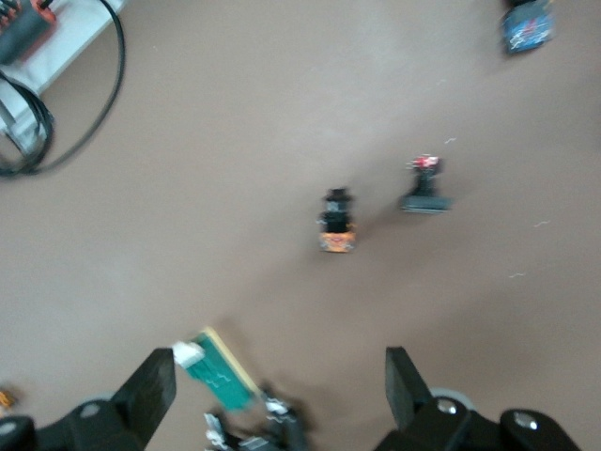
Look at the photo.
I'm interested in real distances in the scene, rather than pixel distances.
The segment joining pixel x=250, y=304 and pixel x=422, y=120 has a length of 32.3 cm.
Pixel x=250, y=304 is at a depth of 50.4 cm.
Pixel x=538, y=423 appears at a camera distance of 9.3 cm.
